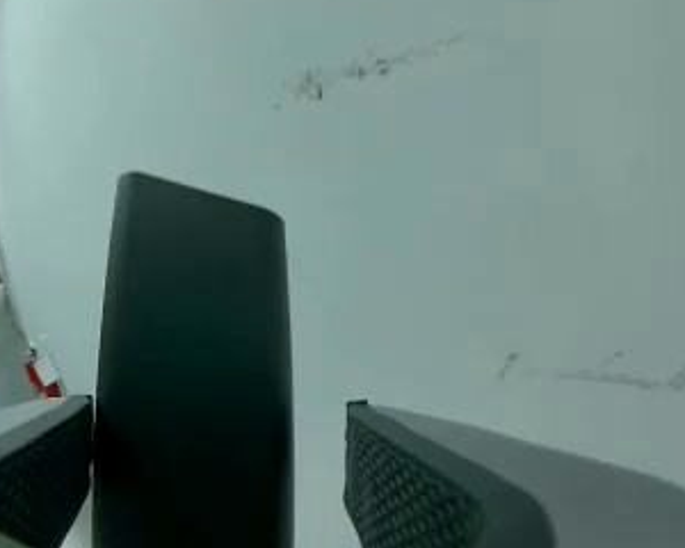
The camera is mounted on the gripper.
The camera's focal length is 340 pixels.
Q1. The nozzle at x=195, y=437 and the point at x=51, y=416: distance? (Unit: inches)
A1. 1.7 in

Q2. How much farther from the viewer is the point at x=348, y=211 than the point at x=247, y=288? (Unit: inches)
A2. 3.5 in

Q3. What distance is the point at x=521, y=297 from the camera at? (Unit: inches)
A3. 6.5 in

Q4. Seen from the camera, which is farther off, the point at x=51, y=416 or the nozzle at x=195, y=437?
A4. the nozzle at x=195, y=437

